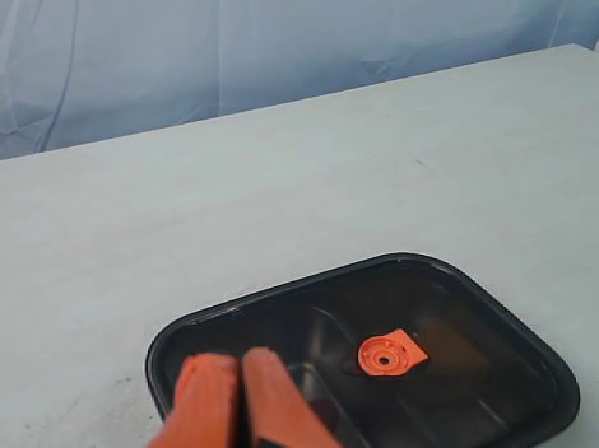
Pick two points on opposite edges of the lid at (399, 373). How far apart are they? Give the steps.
Physical span ≈ 19.1 cm
Opposite edges: (217, 306), (556, 432)
Apparent span = √((556 − 217)² + (432 − 306)²) = 362 px
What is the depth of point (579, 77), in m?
0.842
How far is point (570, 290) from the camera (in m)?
0.500
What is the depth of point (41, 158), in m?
0.626
